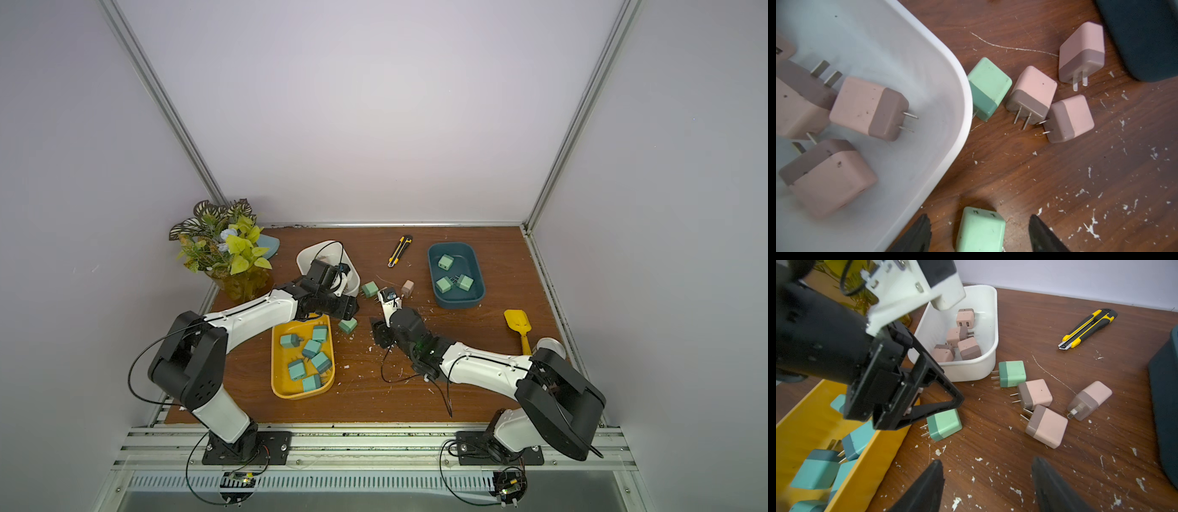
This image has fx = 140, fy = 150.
**left/right distance from the fingertips to the mint plug at pixel (980, 231)
Use a full sentence.**
The arm's lateral step to align the jaws with the mint plug at pixel (980, 231) is 0.003 metres to the right.

**What's the remaining forward stroke to the mint plug at pixel (980, 231)? Use a full sentence.**
Only counting the approach direction, the mint plug at pixel (980, 231) is forward of the fingertip plane by 0.015 metres.

**To have my jaws aim straight at the mint plug at pixel (980, 231), which way in my camera view: up or down? Use a full sentence.**
To point straight at the mint plug at pixel (980, 231), the robot's hand shifts in its camera picture down.

